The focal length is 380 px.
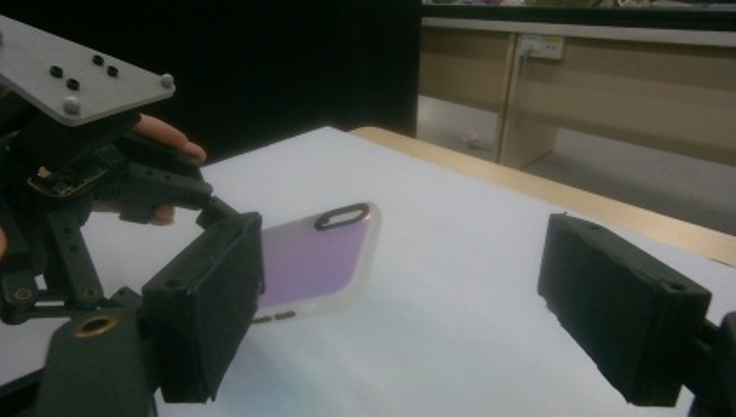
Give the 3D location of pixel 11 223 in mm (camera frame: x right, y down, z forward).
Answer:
(-150, 6, 158)

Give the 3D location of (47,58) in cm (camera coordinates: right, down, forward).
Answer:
(-13.0, -6.1, 15.2)

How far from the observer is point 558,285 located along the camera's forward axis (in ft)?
0.30

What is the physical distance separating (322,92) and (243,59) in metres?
0.36

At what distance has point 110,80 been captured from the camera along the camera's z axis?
0.544 feet

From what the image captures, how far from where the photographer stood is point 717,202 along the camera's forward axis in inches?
65.19

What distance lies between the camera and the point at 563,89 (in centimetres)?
150.3

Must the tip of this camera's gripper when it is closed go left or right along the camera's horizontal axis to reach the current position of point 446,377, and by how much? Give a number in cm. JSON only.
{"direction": "right", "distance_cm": 4.1}

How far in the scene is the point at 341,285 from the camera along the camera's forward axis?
15.9cm

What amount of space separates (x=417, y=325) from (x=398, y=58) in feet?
4.36

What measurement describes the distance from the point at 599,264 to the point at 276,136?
4.754 ft

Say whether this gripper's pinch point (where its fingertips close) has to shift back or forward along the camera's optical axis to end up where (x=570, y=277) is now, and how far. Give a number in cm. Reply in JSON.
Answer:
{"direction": "back", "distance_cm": 2.4}

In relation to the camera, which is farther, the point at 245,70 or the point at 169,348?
the point at 245,70

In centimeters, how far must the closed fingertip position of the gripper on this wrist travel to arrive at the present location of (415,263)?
23.3

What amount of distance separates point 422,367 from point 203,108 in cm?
118.0

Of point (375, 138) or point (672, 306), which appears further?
point (375, 138)

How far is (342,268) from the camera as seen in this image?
0.17 m

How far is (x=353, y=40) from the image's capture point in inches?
57.65

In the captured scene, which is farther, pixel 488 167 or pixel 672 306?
pixel 488 167

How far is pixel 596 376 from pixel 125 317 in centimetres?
26.6

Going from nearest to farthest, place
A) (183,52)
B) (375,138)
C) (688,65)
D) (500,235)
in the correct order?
(500,235)
(375,138)
(183,52)
(688,65)

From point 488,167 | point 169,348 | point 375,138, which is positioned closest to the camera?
point 169,348

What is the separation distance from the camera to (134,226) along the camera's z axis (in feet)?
1.33

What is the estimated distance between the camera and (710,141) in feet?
4.12

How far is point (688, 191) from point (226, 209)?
217.7 cm

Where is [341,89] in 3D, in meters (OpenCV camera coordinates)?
(-0.113, -0.499, 1.576)

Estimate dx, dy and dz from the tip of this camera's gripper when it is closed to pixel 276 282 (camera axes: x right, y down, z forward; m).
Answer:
(-0.053, 0.029, 0.069)
